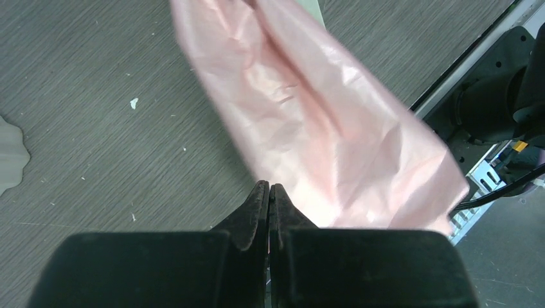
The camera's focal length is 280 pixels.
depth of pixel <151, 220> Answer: 25.7 cm
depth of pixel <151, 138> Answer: 25.8 cm
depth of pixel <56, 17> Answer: 25.0 cm
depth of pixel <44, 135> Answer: 24.8 cm
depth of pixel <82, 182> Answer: 25.1 cm
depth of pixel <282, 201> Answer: 11.3 cm
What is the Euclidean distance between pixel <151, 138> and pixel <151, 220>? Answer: 7.6 cm
